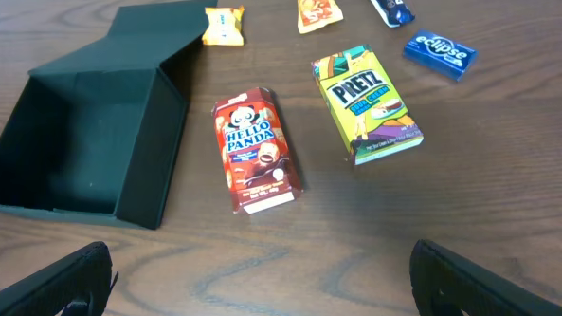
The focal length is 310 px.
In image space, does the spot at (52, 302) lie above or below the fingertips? below
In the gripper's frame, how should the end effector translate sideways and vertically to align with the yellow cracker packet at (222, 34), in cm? left by 5.5 centimetres, up by 4.0 centimetres
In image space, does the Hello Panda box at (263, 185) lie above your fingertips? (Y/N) Y
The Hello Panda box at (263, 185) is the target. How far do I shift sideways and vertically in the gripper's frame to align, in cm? right by 0.7 centimetres, down by 9.6 centimetres
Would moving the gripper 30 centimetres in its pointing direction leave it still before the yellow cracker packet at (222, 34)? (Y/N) Y
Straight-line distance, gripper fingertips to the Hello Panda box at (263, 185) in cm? 23.1 centimetres
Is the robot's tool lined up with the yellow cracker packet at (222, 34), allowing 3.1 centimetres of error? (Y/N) N
